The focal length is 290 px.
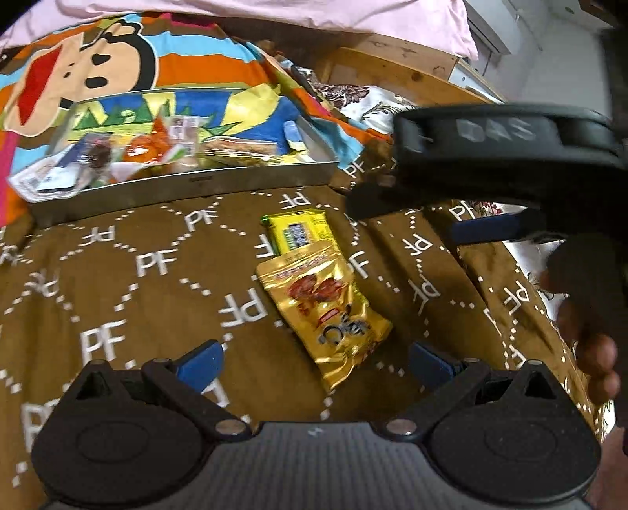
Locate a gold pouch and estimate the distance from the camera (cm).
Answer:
(326, 310), 18.7 cm

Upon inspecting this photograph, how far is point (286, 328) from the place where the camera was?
0.186 metres

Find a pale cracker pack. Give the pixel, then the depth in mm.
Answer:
[240,147], 260 mm

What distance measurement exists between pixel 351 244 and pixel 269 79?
1.440 feet

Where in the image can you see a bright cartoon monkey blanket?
[98, 59]

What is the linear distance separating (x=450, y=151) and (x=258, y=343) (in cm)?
14.9

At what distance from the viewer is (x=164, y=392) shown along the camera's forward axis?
70 mm

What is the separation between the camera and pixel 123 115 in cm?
32.0

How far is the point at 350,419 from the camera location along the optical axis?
15.3cm

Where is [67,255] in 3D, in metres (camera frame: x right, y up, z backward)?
(-0.195, 0.013, -0.165)

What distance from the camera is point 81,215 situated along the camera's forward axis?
0.670 feet

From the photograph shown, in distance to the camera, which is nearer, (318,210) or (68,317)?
(68,317)

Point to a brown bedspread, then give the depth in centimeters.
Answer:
(137,283), 17.6 centimeters

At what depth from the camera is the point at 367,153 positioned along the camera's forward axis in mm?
371

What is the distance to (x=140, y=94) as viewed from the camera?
331 millimetres

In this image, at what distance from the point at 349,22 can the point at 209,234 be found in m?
0.685

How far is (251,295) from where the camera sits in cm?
19.8

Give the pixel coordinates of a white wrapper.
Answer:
(39, 177)

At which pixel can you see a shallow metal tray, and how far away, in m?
(188,184), 0.254 m

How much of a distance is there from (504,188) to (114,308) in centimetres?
21.2

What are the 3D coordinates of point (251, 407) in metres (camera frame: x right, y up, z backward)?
(-0.036, -0.073, -0.144)

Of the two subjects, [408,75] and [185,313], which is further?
[408,75]

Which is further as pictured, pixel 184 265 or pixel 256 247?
pixel 256 247
